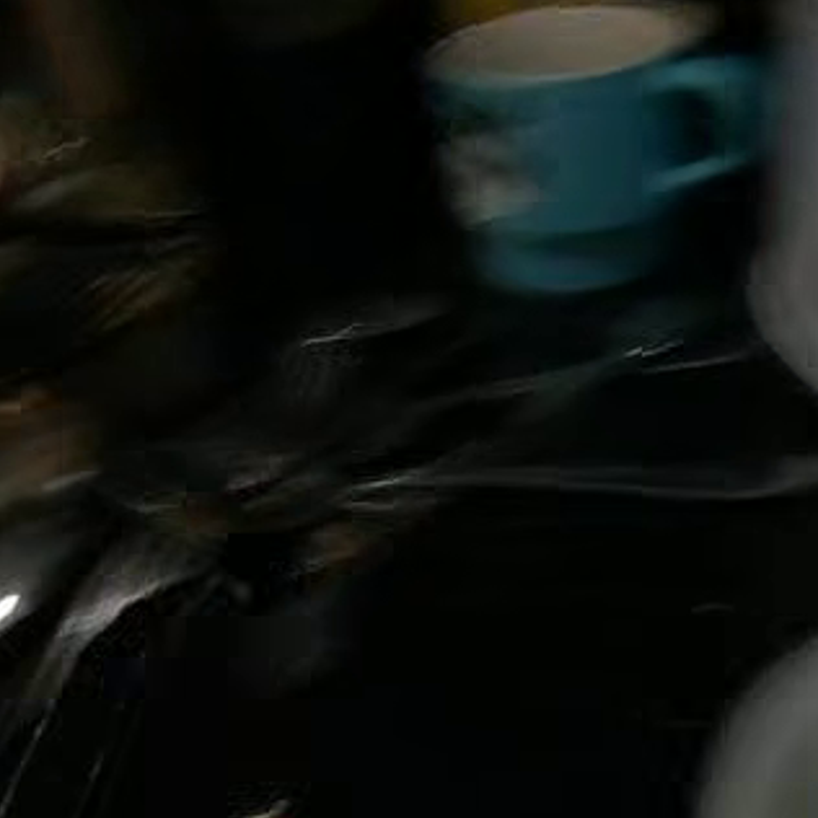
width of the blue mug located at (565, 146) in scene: 0.110 meters
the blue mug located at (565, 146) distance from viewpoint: 0.347 meters
